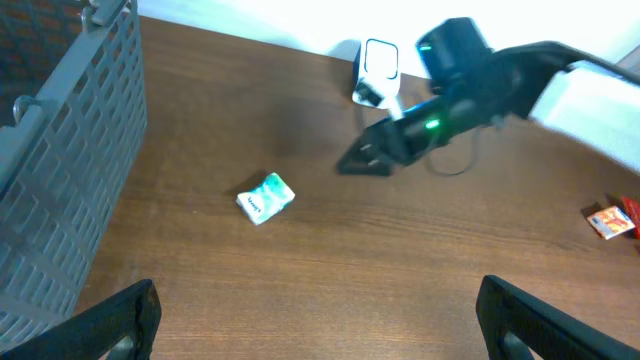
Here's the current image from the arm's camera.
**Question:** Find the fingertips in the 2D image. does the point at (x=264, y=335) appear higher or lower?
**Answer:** lower

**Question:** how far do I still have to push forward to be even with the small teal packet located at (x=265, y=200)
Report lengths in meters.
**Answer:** 0.352

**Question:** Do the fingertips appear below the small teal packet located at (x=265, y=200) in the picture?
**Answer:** yes

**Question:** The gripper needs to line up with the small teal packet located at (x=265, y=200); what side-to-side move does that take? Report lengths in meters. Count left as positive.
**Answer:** 0.083

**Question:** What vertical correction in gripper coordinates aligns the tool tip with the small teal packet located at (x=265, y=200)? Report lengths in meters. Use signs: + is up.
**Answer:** -0.168

